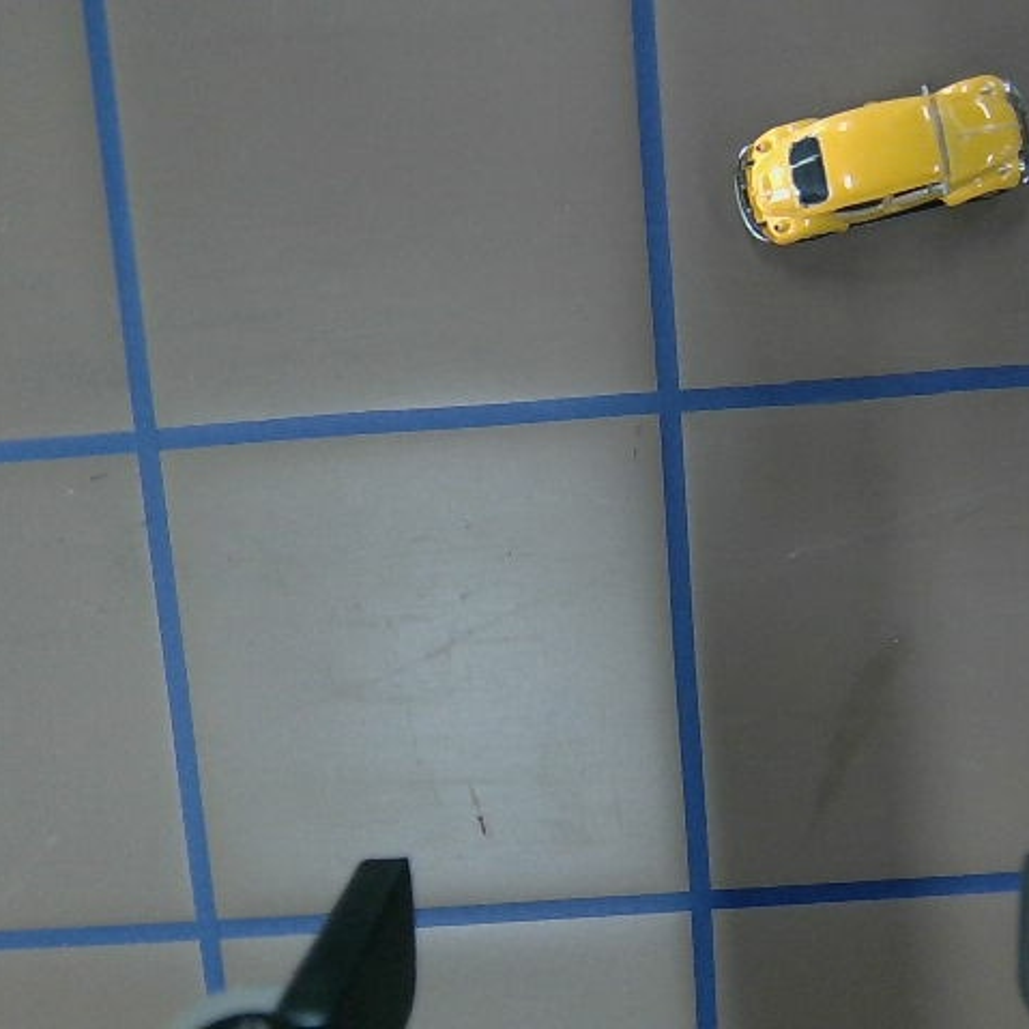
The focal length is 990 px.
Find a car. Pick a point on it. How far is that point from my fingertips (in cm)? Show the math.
Where the fingertips would meet: at (722, 874), depth ≈ 16.0 cm
Car: at (952, 147), depth ≈ 40.4 cm
Forward = object depth − fingertip depth = 40.4 − 16.0 = 24.4 cm
Right of the fingertips ≈ 11.1 cm
Down from the fingertips ≈ -20.7 cm
Distance = √(forward² + right² + down²) = √(24.4² + 11.1² + (-20.7)²) = 33.9 cm
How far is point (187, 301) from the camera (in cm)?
45.2
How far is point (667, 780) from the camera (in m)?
0.48
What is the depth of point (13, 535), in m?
0.47
